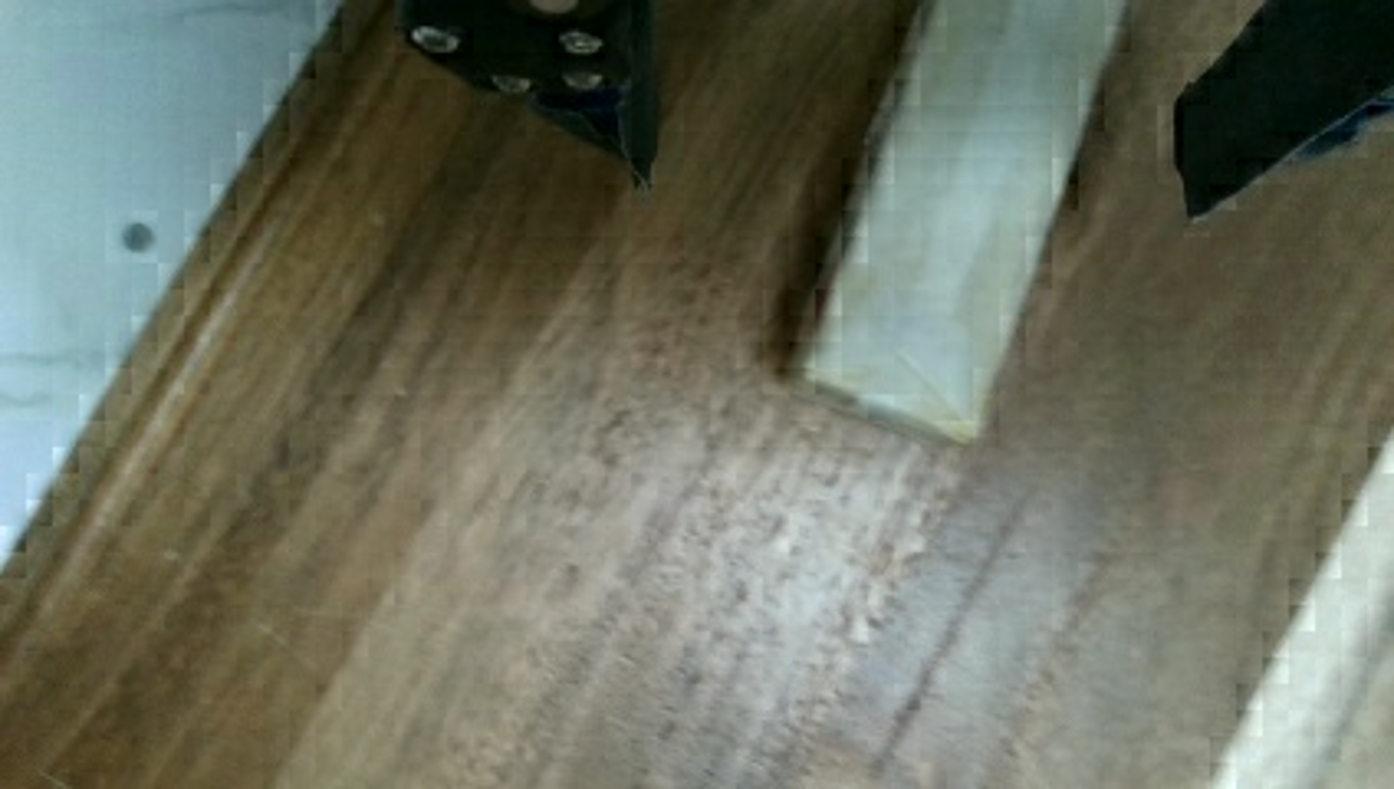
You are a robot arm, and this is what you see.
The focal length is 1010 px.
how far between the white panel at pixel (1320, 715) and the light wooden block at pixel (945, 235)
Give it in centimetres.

12.6

